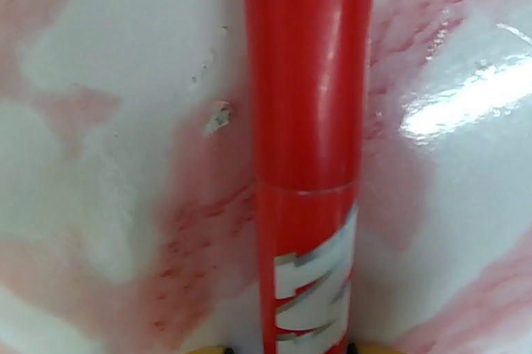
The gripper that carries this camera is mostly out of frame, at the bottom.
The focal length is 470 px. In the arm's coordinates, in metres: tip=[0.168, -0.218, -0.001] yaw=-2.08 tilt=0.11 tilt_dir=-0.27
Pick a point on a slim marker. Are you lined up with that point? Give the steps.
Slim marker: at (307, 273)
Going straight down, the gripper lands at: (263, 346)
Gap right in the picture ≈ 0.007 m
Gap up in the picture ≈ 0.034 m
Picture right, in the arm's axes = (cos(yaw), sin(yaw)) = (cos(-2.08), sin(-2.08)) = (-0.487, -0.873)
Picture up, in the arm's axes = (-sin(yaw), cos(yaw)) = (0.873, -0.487)
Move = gap right · picture right + gap up · picture up = 0.007 · (-0.487, -0.873) + 0.034 · (0.873, -0.487) = (0.026, -0.023) m
Goal = tip + move = (0.168, -0.218) + (0.026, -0.023) = (0.194, -0.241) m
Distance to move = √(0.026² + (-0.023)²) = 0.035 m
Lined up (within 0.02 m)? 0.035 ≥ 0.02, so no
